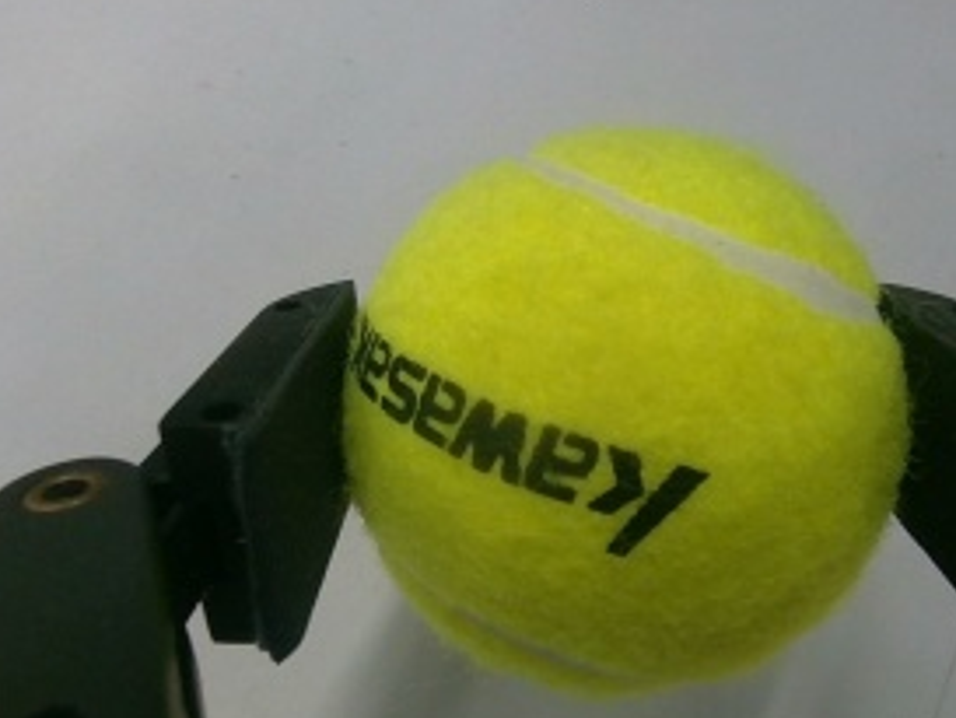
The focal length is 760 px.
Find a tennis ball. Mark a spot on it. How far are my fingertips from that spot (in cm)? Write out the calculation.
Where the fingertips would meet: at (596, 369), depth ≈ 10.8 cm
Tennis ball: at (628, 429), depth ≈ 7.9 cm
Ahead = object depth - fingertip depth = 7.9 - 10.8 = -2.9 cm
Right of the fingertips ≈ 0.2 cm
Down from the fingertips ≈ 0.7 cm
Total distance = sqrt(ahead^2 + right^2 + down^2) = sqrt((-2.9)^2 + 0.2^2 + 0.7^2) = 3.0 cm
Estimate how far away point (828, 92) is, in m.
0.21
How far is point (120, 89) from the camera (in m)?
0.19
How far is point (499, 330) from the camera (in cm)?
8.3
